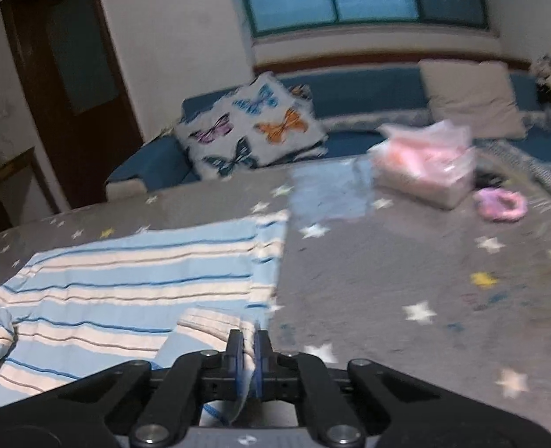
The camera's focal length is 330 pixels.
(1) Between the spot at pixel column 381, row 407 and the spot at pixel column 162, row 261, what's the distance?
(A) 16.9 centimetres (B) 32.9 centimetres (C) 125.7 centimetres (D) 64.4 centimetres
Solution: (B) 32.9 centimetres
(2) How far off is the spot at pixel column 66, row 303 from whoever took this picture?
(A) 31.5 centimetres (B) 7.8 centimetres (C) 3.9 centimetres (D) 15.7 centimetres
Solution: (A) 31.5 centimetres
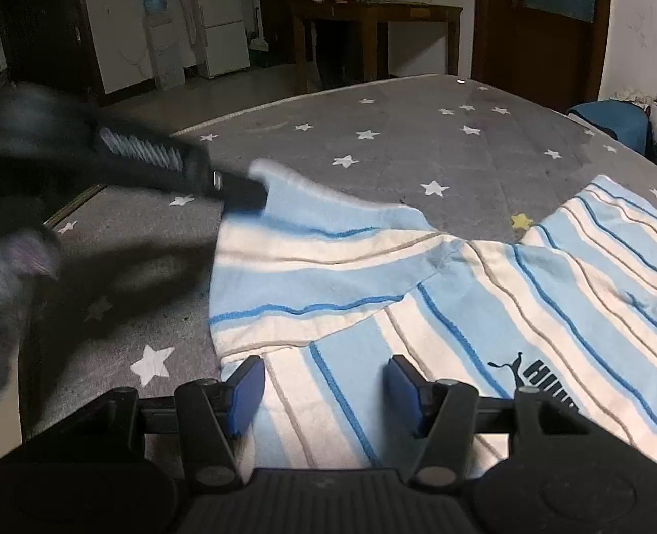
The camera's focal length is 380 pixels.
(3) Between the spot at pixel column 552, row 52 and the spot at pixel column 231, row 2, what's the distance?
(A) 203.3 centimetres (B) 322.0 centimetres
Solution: (B) 322.0 centimetres
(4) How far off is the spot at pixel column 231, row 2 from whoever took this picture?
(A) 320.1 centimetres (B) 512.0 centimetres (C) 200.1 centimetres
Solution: (A) 320.1 centimetres
